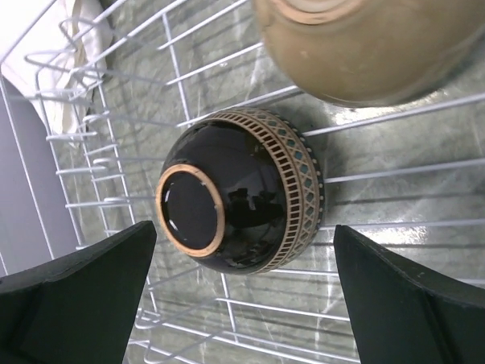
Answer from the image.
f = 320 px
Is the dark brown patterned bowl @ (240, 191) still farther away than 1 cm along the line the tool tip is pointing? yep
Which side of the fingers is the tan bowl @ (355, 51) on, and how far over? right by 4.3 cm
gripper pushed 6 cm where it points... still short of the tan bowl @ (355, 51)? nope
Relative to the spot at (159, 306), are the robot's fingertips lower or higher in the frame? higher
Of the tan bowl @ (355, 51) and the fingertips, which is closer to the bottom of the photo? the fingertips
